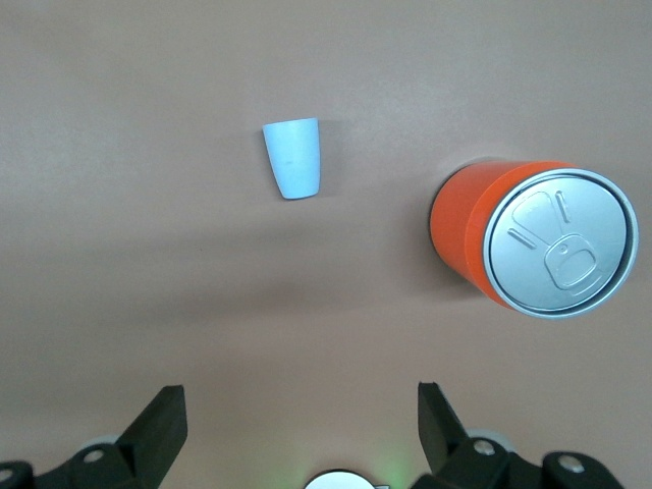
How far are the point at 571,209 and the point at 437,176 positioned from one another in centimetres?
22.0

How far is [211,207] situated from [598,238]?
514mm

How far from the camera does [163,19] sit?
0.558 metres

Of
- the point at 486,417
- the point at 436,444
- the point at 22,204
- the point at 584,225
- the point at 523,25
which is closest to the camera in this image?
the point at 436,444

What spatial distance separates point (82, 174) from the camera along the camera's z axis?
0.605m

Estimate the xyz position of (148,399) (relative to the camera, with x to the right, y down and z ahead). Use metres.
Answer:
(-0.315, 0.269, 0.683)

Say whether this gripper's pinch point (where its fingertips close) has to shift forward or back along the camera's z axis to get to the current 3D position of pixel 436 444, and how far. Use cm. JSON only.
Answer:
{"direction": "back", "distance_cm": 3.8}

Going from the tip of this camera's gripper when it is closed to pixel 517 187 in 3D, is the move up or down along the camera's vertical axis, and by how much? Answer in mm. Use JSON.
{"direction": "up", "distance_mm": 120}

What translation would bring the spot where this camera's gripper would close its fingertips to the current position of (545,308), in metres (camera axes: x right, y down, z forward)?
(0.252, 0.009, 0.271)

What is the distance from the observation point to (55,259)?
0.633m

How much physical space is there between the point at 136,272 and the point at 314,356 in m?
0.323

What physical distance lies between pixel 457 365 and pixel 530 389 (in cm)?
13.6

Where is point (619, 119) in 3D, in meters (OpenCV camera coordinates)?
(0.432, -0.188, 0.579)

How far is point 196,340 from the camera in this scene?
0.661m

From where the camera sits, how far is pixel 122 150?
0.597 meters

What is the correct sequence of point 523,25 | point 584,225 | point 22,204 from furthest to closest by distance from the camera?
point 22,204, point 523,25, point 584,225

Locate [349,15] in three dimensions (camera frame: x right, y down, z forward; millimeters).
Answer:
(30, -326, 554)

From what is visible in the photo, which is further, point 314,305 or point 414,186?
point 314,305

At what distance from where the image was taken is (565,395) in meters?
0.673

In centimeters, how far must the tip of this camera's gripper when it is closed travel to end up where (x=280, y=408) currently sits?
57.1

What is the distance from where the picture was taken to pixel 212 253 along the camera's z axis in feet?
2.065

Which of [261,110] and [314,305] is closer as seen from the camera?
[261,110]

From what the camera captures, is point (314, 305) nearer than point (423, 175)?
No

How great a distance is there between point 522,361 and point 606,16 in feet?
1.749

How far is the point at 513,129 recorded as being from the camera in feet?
1.918

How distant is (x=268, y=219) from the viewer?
2.027 ft

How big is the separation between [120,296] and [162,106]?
12.34 inches
